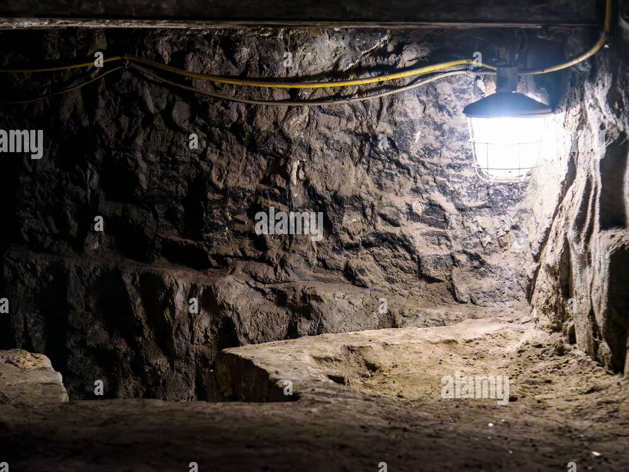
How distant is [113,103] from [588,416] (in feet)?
11.5

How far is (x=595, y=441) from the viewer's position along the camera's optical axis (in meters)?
2.76

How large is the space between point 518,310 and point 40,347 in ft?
10.4

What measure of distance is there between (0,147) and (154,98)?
3.61 ft

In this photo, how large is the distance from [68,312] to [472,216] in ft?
9.15

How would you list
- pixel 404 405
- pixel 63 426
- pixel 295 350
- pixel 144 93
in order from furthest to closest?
pixel 144 93 → pixel 295 350 → pixel 404 405 → pixel 63 426

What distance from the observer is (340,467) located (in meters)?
2.35

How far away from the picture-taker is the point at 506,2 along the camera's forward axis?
3532 millimetres

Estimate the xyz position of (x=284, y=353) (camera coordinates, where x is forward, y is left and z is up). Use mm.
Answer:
(4082, 158, -610)

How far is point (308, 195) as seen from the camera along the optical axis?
5.25 m

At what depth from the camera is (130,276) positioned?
520 centimetres

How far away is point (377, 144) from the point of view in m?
5.23

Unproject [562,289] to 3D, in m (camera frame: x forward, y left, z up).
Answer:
(3.99, -1.25, -0.27)

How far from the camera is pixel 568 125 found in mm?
3980

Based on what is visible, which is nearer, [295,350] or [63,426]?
[63,426]

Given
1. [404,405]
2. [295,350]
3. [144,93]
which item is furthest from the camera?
[144,93]

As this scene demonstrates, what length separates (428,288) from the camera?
17.5 feet

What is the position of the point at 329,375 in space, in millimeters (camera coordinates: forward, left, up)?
(3780, -73, -670)

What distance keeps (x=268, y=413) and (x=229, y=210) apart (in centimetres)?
250

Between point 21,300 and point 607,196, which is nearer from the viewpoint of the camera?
point 607,196

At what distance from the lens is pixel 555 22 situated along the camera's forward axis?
353 cm

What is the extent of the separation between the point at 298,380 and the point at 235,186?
202 cm

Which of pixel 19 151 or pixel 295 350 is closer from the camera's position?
pixel 295 350
